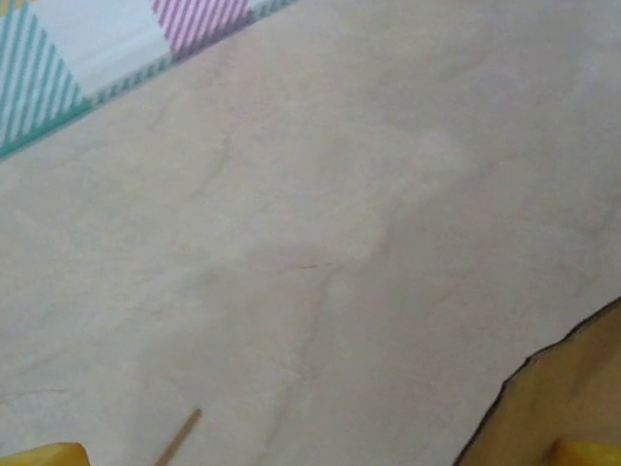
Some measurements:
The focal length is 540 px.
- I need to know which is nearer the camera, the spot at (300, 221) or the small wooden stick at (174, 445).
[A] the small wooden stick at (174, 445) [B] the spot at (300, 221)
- [A]
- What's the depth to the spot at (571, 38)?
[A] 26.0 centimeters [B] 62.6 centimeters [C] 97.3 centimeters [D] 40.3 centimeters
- [D]
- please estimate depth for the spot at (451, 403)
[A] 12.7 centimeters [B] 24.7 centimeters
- [B]
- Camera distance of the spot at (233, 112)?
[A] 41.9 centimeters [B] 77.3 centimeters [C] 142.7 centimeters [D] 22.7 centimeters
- [A]
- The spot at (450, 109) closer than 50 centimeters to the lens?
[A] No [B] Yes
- [B]
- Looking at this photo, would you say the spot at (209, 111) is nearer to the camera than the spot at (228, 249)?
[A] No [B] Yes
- [A]
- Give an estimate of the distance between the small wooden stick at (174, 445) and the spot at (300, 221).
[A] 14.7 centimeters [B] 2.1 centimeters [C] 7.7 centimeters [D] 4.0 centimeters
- [A]
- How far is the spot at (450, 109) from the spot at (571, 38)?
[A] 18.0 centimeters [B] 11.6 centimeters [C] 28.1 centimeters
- [B]
